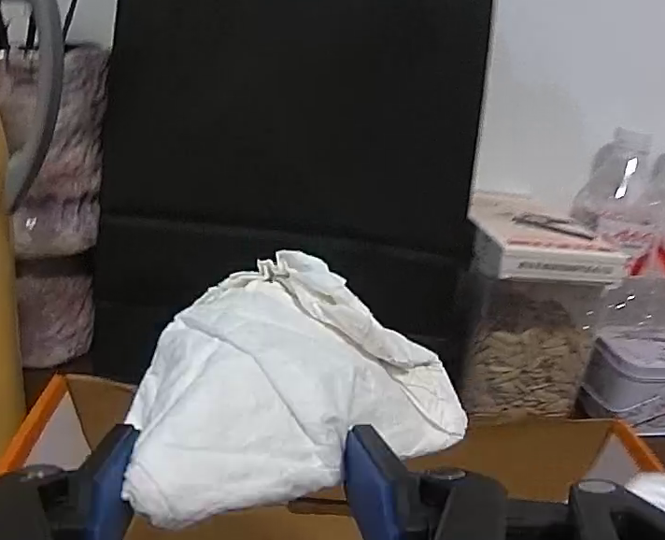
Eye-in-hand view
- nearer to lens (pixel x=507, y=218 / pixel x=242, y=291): pixel x=242, y=291
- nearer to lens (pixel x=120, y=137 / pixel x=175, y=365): pixel x=175, y=365
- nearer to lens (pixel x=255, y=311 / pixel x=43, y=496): pixel x=43, y=496
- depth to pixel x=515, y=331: 498 mm
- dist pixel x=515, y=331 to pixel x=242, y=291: 354 mm
